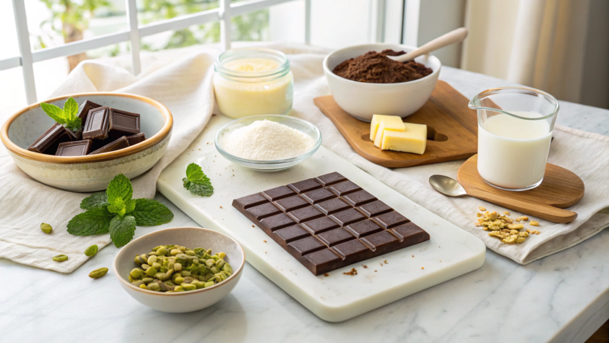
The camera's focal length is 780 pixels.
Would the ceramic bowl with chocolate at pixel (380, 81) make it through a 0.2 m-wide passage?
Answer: Yes.
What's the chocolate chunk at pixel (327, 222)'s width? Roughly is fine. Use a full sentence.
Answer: From the image, the width of the chocolate chunk at pixel (327, 222) is estimated at 0.09 m.
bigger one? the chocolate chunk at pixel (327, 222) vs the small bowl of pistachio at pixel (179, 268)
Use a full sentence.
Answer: If the chocolate chunk at pixel (327, 222) and the small bowl of pistachio at pixel (179, 268) were placed side by side, the bigger would be the chocolate chunk.
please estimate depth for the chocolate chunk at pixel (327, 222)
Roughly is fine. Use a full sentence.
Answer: From the viewpoint of this photo, the chocolate chunk at pixel (327, 222) is 0.72 m away.
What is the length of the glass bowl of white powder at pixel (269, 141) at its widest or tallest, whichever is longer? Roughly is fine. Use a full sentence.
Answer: Measured end to end, the glass bowl of white powder at pixel (269, 141) is approximately 0.11 m.
